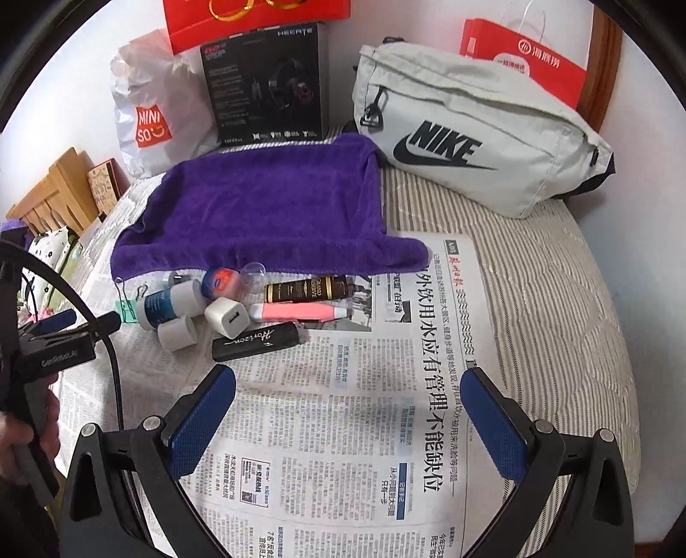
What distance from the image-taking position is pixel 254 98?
352 mm

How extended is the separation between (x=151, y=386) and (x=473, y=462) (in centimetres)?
29.2

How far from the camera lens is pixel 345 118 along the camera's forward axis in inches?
18.21

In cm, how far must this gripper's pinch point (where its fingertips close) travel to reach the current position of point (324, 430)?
8.6

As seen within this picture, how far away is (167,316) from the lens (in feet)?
0.686

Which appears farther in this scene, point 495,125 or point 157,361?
point 495,125

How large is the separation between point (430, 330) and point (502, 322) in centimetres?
8.1

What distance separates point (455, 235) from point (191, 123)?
48.8 centimetres

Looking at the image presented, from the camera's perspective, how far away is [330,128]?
1.538ft

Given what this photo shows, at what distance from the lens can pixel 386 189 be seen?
0.345 meters

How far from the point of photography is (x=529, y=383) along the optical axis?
0.195 m

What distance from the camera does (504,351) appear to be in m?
0.215

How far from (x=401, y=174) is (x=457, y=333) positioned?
0.259 metres

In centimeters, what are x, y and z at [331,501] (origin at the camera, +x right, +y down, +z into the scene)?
(-1.3, 15.5, 15.0)

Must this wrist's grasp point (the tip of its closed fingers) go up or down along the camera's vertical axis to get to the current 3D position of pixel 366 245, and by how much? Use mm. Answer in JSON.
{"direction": "up", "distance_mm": 78}

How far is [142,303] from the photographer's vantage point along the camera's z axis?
205 millimetres

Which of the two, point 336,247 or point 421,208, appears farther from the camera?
point 421,208

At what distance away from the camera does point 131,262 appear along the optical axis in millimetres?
253

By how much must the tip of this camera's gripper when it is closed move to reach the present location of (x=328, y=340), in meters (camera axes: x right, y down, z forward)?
(-0.019, 0.005, 0.096)

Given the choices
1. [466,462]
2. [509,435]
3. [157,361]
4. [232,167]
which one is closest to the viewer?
[509,435]

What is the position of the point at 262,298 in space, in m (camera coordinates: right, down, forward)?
(-0.085, 0.007, 0.249)

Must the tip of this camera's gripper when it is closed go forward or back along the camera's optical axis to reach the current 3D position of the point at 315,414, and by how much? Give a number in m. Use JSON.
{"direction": "forward", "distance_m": 0.055}

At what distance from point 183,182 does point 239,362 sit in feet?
1.098

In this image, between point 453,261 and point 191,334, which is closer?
point 191,334

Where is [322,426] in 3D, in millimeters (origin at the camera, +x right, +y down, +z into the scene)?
(-20, 101, 180)

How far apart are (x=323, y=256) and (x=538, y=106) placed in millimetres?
324

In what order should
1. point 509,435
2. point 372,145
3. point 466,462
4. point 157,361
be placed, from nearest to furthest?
point 509,435 → point 466,462 → point 157,361 → point 372,145
